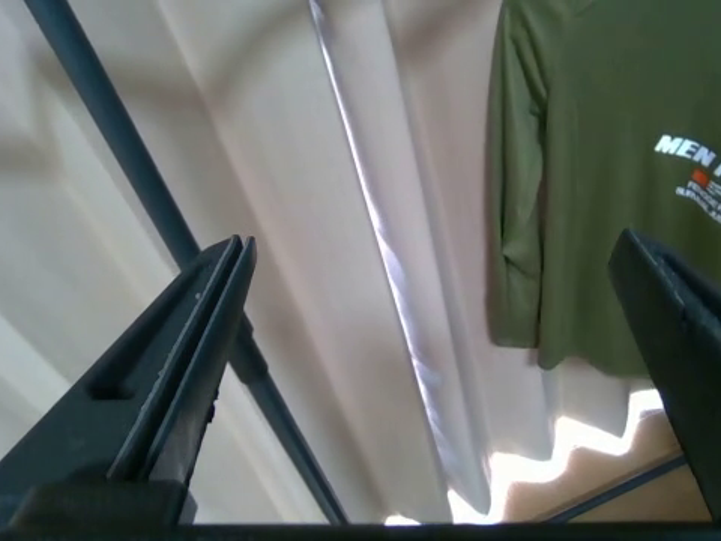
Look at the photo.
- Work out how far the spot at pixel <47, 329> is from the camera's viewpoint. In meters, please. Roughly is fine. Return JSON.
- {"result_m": 0.54}
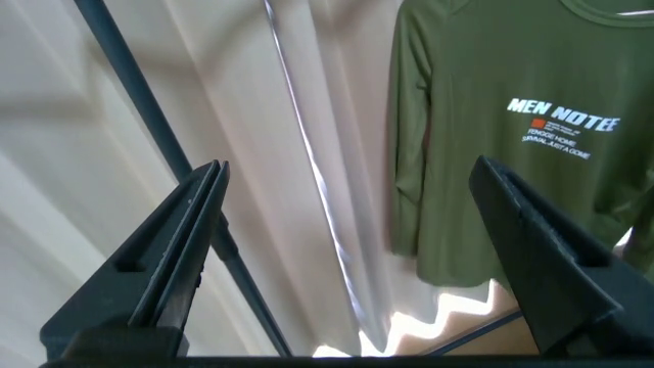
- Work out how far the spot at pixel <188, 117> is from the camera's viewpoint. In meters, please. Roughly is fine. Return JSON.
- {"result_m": 0.49}
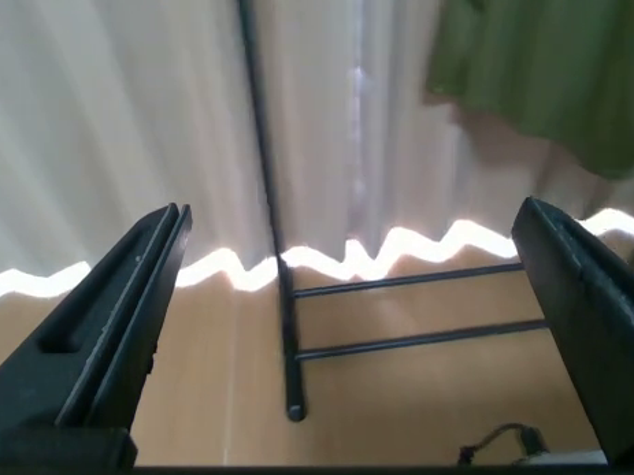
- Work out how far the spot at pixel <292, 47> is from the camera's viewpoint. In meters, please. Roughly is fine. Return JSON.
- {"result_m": 0.76}
